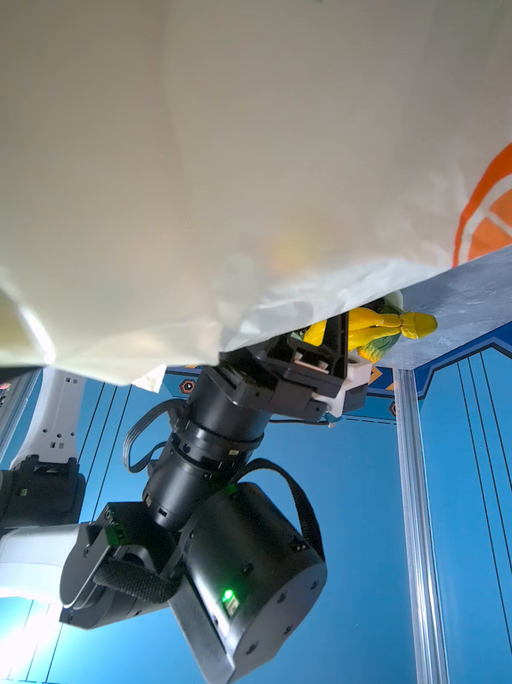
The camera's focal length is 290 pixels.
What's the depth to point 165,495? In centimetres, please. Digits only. 18.7
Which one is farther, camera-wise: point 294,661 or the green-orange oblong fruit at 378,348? point 294,661
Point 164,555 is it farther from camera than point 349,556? no
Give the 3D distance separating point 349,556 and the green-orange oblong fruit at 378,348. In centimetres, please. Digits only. 58.0
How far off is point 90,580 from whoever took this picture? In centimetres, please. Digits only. 17.1
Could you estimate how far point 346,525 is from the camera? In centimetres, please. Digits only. 73.9
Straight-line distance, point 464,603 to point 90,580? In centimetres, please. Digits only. 70.4
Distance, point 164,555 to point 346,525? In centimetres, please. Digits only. 71.0
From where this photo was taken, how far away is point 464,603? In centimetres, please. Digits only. 55.8
